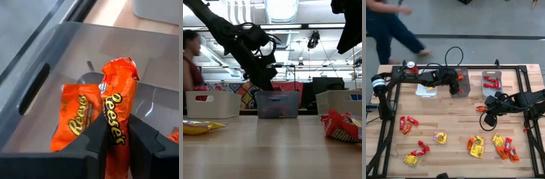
[INFO] farthest of the orange candy packet @ (118,92) and the spot at (16,17): spot at (16,17)
[INFO] deeper object, the wrapper @ (115,130) vs the spot at (108,37): spot at (108,37)
[INFO] nearer to lens (the spot at (152,69) / the spot at (72,143)): spot at (72,143)
[INFO] the spot at (63,100) depth estimate (meters): 0.188
